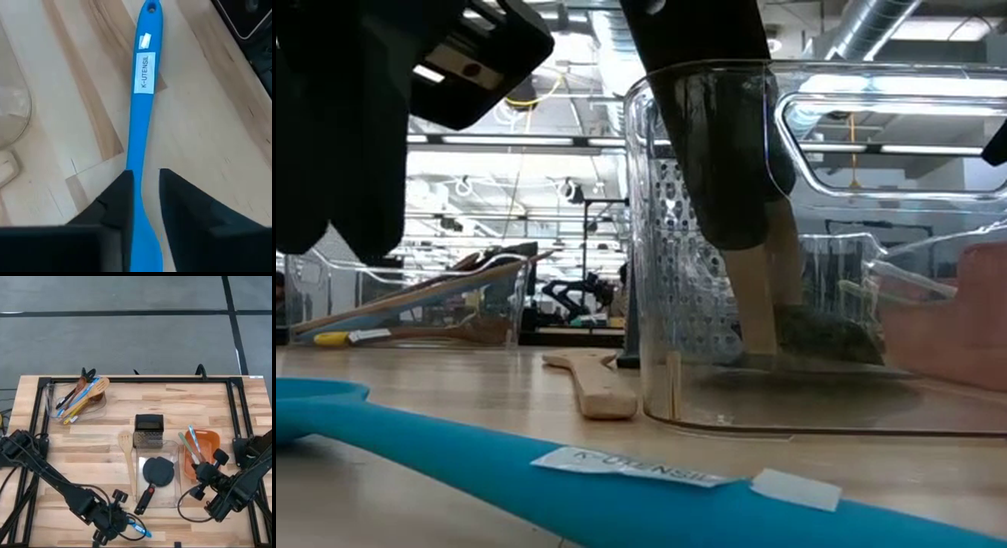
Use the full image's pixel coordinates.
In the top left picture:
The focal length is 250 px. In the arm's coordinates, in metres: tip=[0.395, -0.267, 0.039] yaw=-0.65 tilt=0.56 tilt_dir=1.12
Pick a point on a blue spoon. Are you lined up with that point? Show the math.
Blue spoon: at (138, 129)
Spot straight below the gripper: (151, 182)
Error right in the picture ≈ -0.008 m
Error up in the picture ≈ 0.032 m
Picture right, in the arm's axes = (cos(yaw), sin(yaw)) = (cos(-0.65), sin(-0.65)) = (0.796, -0.605)
Picture up, in the arm's axes = (-sin(yaw), cos(yaw)) = (0.605, 0.796)
Move = error right * picture right + error up * picture up = -0.008 * (0.796, -0.605) + 0.032 * (0.605, 0.796) = (0.013, 0.030) m
Target = tip + move = (0.395, -0.267) + (0.013, 0.030) = (0.408, -0.237) m
Distance to move = sqrt(0.013^2 + 0.030^2) = 0.033 m
Lined up (within 0.02 m)? 0.033 >= 0.02, so no
